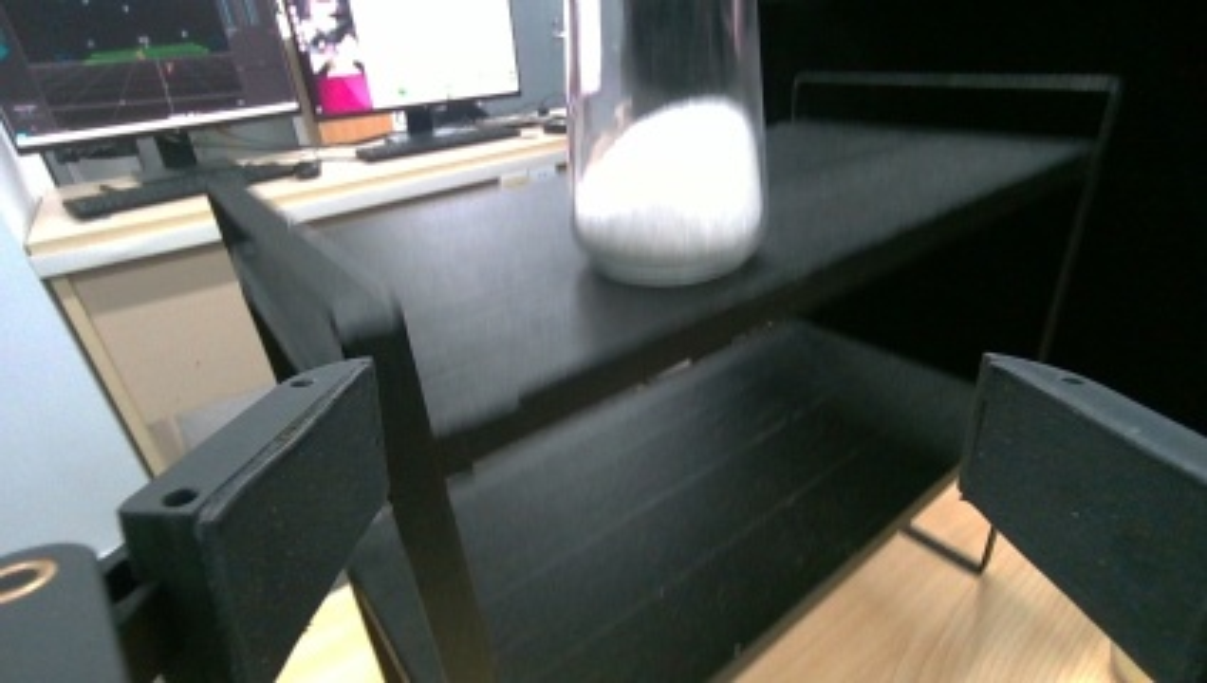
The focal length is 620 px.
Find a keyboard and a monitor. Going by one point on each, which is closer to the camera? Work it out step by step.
Keyboard: pixel (175, 189), depth ≈ 124.7 cm
Monitor: pixel (399, 55), depth ≈ 155.1 cm
Comparison: 124.7 < 155.1
Answer: keyboard
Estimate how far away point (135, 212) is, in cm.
115.6
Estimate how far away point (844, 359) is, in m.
0.448
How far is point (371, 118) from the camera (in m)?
1.678
